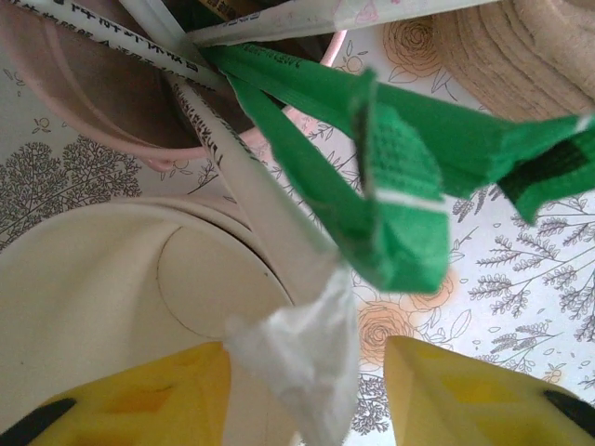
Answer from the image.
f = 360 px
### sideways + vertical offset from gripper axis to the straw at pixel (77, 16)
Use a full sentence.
To line the gripper up with the straw at pixel (77, 16), it should move 6.7 centimetres left and 8.1 centimetres up.

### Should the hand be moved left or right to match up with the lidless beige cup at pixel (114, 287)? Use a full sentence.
Relative to the gripper, the lidless beige cup at pixel (114, 287) is on the left.

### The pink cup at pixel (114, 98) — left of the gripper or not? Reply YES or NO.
YES

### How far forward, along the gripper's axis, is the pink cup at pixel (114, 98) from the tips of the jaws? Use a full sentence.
Projected onto the approach axis, the distance from the fingertips to the pink cup at pixel (114, 98) comes to 6.9 centimetres.

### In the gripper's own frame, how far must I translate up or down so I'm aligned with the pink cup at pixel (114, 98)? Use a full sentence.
The TCP, moving up or down in gripper coordinates to center on the pink cup at pixel (114, 98), needs to go 5.6 centimetres up.

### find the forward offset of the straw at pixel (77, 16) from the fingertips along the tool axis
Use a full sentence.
Looking down the gripper's axis, the fingertips are behind the straw at pixel (77, 16) by 5.0 centimetres.

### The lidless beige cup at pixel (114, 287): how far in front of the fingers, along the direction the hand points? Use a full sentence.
The axial distance from the jaws to the lidless beige cup at pixel (114, 287) is 4.2 centimetres.

